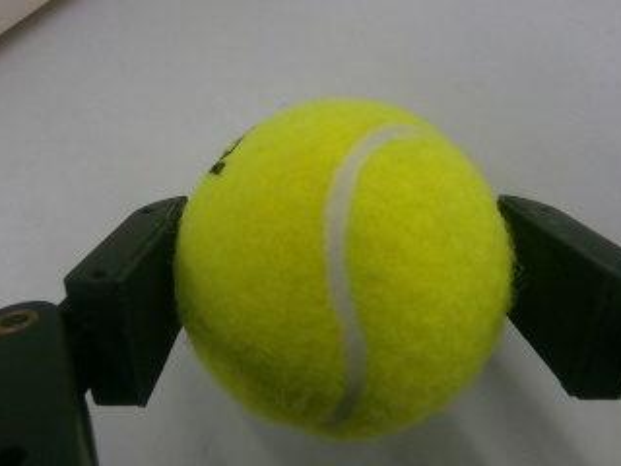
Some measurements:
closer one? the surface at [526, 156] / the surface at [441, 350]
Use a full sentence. Weighing the surface at [526, 156] against the surface at [441, 350] for camera distance, the nearer is the surface at [441, 350].
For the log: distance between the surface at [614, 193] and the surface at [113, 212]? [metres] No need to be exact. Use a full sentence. Between the surface at [614, 193] and the surface at [113, 212], the distance is 0.16 m.
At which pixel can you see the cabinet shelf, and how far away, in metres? I can't see the cabinet shelf here.
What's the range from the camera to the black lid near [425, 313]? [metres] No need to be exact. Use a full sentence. I can't spot any black lid.
